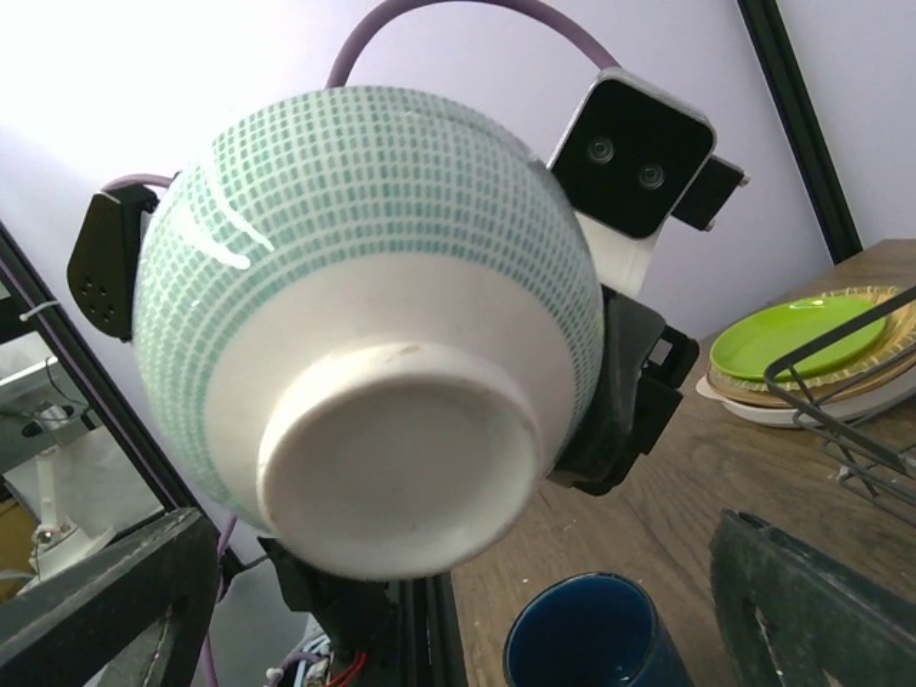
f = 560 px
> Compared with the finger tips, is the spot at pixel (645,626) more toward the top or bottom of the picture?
bottom
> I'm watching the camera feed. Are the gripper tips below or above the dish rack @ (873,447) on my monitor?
below
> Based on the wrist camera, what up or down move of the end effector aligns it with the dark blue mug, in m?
down: 0.234 m
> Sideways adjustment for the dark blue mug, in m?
right: 0.081 m
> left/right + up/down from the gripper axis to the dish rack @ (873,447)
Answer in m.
right: 0.214 m, down: 0.099 m
